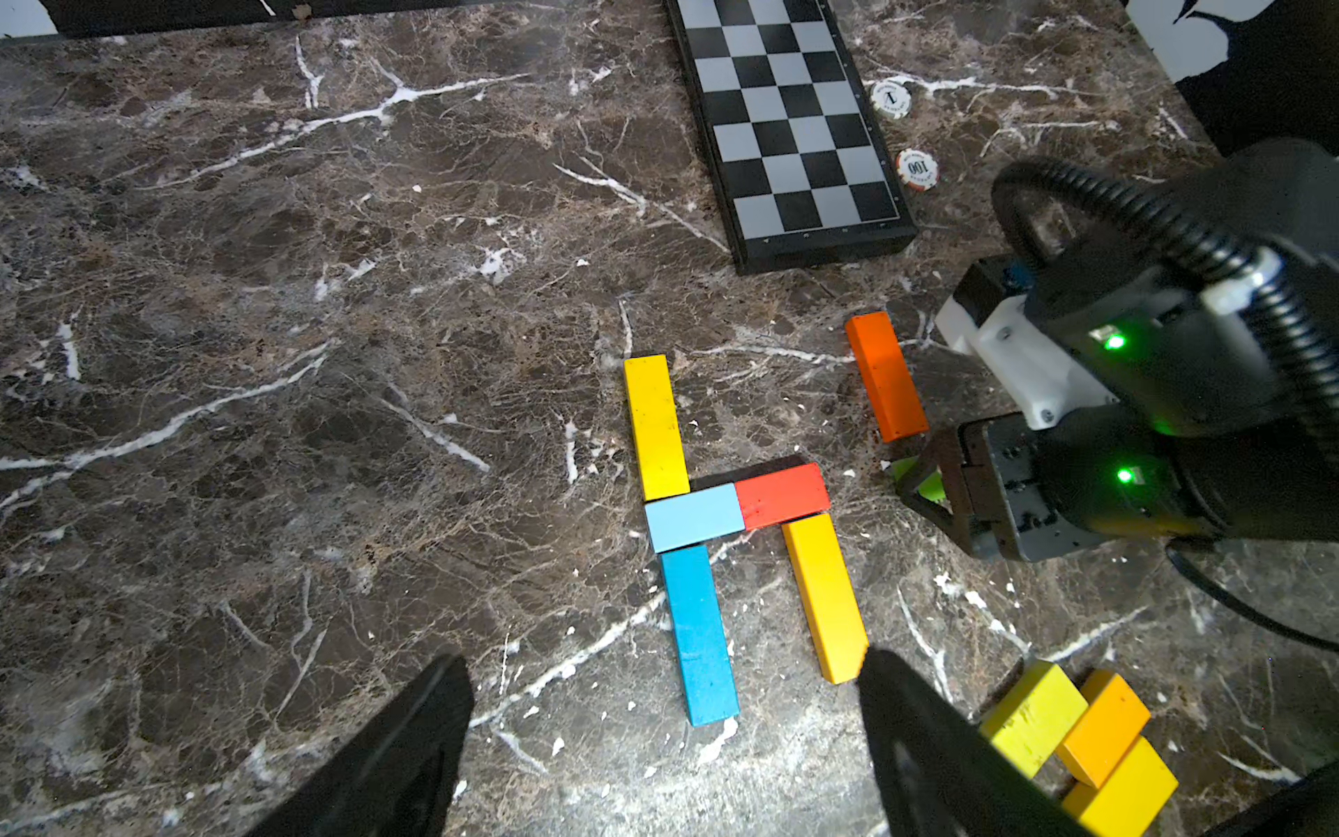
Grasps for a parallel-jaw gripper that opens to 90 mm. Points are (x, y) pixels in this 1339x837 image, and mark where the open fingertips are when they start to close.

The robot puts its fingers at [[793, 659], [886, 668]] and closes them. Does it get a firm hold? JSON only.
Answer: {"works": false, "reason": "off_balance"}

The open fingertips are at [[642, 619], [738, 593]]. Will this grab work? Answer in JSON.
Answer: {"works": true}

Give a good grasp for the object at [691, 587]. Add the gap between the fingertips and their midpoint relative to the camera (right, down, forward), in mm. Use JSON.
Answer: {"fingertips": [[722, 466], [737, 555]], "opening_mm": 55, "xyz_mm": [47, 64, 312]}

